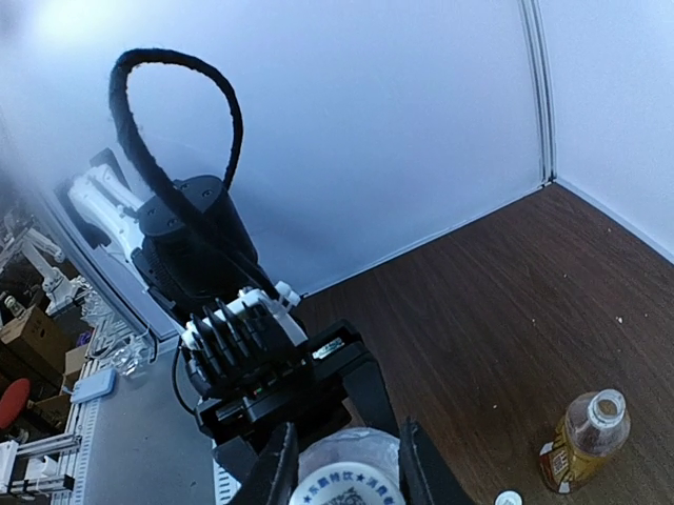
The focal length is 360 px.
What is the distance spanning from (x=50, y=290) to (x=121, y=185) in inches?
41.71

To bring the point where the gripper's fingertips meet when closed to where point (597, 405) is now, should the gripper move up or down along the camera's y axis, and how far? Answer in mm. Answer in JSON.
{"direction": "down", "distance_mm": 68}

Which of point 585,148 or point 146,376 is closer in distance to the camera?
point 585,148

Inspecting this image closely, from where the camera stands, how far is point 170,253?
0.180m

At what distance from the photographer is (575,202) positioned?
63.5 cm

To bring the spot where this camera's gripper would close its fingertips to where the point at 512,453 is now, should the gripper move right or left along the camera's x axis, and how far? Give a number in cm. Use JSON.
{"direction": "right", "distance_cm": 20.3}

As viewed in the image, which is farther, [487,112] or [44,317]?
[44,317]

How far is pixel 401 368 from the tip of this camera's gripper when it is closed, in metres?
0.438

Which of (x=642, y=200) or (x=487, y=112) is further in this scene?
(x=487, y=112)

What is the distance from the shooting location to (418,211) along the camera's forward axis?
722mm

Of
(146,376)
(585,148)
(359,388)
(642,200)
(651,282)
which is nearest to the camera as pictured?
(359,388)

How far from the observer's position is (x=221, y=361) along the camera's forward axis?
140 millimetres

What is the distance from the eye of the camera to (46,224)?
1.674 feet

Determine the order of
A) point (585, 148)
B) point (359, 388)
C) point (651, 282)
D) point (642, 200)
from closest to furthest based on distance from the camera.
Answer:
point (359, 388) < point (651, 282) < point (642, 200) < point (585, 148)

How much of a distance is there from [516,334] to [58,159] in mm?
806

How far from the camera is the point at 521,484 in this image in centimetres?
31.6

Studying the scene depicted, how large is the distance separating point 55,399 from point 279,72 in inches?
65.18

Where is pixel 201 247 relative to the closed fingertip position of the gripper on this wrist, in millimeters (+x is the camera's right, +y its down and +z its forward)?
(-79, -56, 94)

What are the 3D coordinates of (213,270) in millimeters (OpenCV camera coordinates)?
(-74, 12, 196)

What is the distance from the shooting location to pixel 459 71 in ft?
1.927

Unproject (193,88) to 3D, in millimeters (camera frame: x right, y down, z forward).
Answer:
(-236, -256, 493)

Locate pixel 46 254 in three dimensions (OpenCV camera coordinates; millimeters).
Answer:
(-1039, 12, 957)

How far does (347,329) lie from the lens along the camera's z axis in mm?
183

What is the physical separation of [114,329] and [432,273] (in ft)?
2.678

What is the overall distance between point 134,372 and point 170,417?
0.199 meters

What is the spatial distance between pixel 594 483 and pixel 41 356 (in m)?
3.060

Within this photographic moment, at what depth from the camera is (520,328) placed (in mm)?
479
